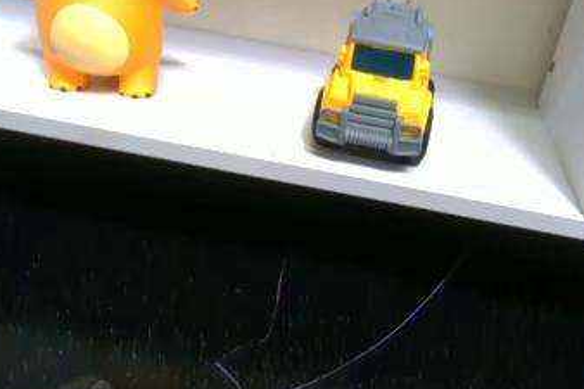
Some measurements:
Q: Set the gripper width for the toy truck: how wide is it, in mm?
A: 52 millimetres
